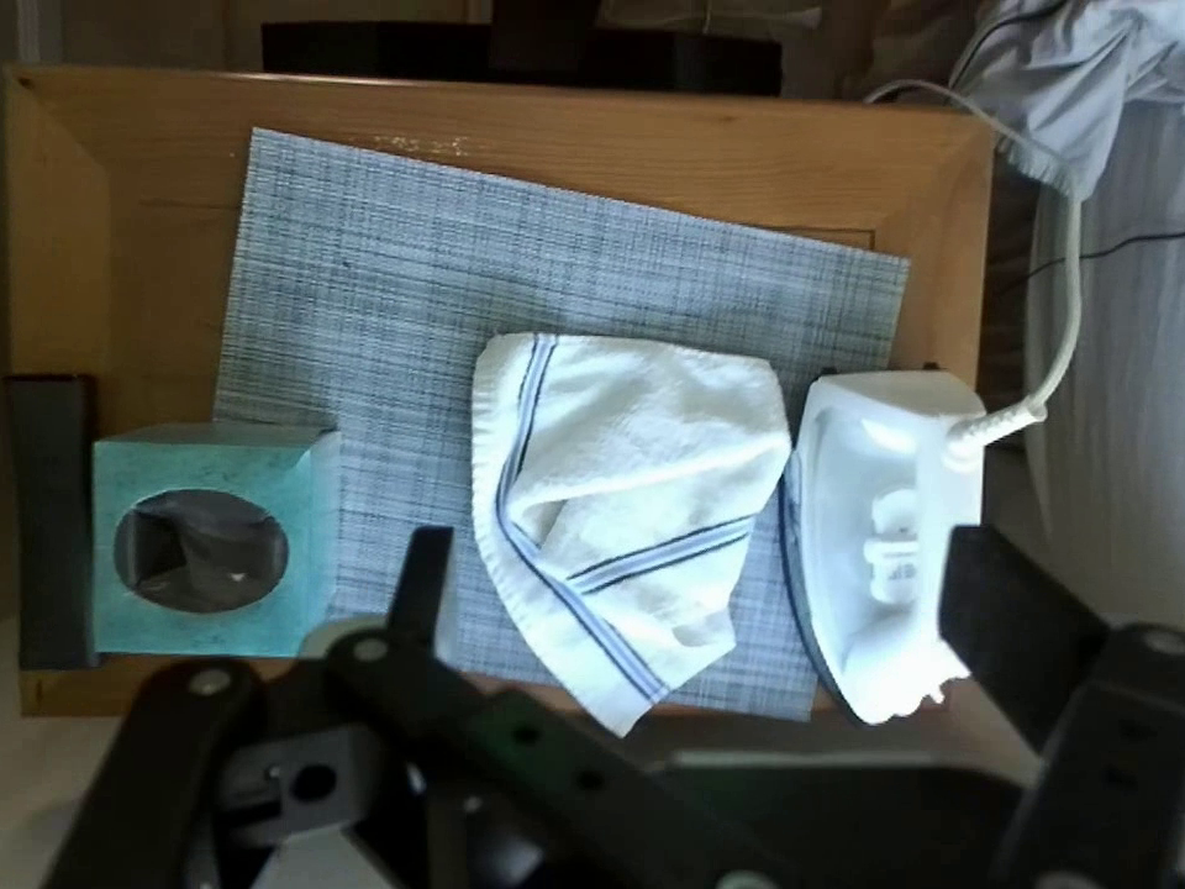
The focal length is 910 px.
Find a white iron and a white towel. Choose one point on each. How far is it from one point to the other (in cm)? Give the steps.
White iron: at (885, 479), depth ~ 56.6 cm
White towel: at (627, 427), depth ~ 59.6 cm
Difference in the image plane ~ 16.1 cm
Depth difference = 59.6 - 56.6 = 3.0 cm
Straight-line distance = sqrt(difference in the image plane**2 + depth difference**2) = sqrt(16.1**2 + 3.0**2) = 16.4 cm
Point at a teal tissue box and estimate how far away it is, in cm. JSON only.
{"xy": [215, 492], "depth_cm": 47.9}
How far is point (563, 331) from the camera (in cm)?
61.1
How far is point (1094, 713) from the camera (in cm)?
9.6
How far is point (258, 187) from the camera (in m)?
0.586
